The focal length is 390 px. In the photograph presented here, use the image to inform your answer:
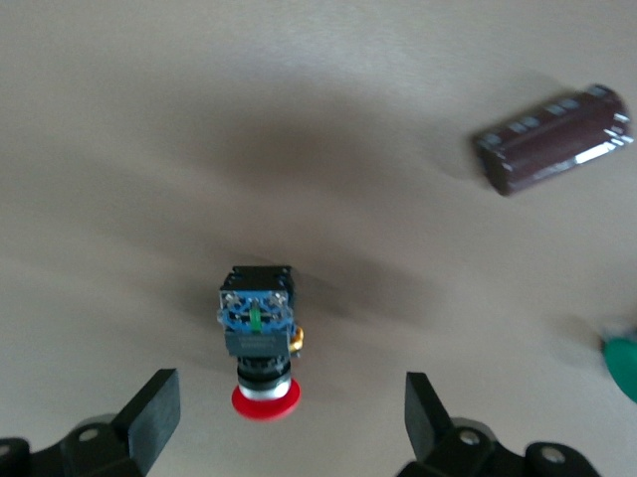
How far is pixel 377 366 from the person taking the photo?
0.762ft

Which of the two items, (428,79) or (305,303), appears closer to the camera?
(428,79)

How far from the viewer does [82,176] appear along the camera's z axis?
0.193 meters

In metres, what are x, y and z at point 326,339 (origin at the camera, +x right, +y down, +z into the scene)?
(0.003, 0.059, 0.227)

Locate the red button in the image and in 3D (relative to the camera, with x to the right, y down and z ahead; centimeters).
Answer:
[259,343], at (-3.1, 5.3, 19.6)

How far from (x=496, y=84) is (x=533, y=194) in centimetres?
5.8

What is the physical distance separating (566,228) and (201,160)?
0.619ft

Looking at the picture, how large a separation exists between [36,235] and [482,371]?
0.870 ft

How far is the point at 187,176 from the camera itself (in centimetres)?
19.2

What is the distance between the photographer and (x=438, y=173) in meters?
0.189

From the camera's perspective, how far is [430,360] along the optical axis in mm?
230

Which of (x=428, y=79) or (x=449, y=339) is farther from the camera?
(x=449, y=339)

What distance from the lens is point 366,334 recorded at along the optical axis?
0.735 ft

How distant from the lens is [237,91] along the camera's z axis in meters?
0.177

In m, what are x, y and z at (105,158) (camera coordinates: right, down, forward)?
(-0.107, -0.040, 0.189)

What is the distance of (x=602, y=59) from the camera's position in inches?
6.62

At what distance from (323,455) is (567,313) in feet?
0.588

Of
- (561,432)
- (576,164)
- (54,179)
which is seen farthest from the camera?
(561,432)
